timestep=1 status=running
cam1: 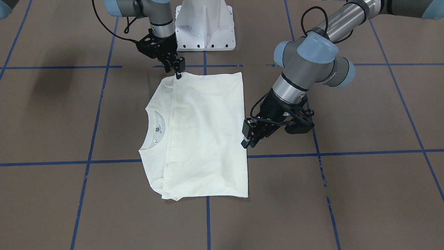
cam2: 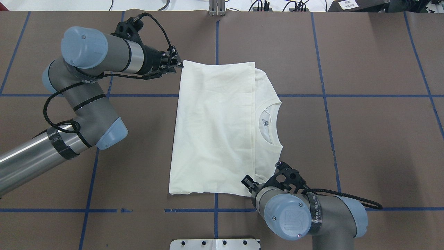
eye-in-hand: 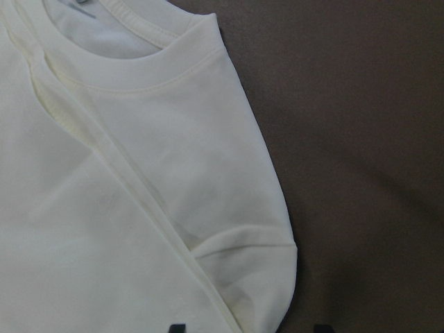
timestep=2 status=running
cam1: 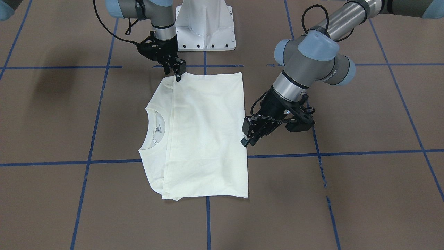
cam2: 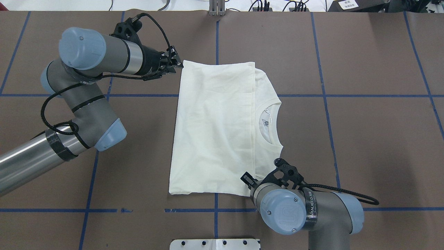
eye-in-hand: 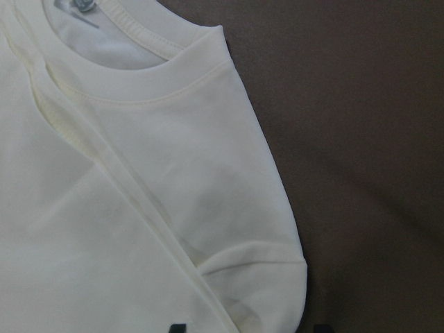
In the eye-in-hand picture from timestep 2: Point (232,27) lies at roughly 19.2 cm from the camera.
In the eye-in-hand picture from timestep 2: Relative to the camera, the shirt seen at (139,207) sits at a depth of 18.1 cm.
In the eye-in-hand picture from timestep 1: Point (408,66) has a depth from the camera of 16.8 cm.
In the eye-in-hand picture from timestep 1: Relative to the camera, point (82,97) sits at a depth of 20.2 cm.
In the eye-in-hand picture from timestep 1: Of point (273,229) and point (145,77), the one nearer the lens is point (273,229).
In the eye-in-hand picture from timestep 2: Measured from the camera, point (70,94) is 20.1 cm away.
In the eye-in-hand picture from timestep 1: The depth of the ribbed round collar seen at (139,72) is 19.7 cm.
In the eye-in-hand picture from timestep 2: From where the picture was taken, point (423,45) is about 17.0 cm away.
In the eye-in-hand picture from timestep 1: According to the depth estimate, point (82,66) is 20.6 cm from the camera.
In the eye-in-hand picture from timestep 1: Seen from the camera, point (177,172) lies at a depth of 18.2 cm.
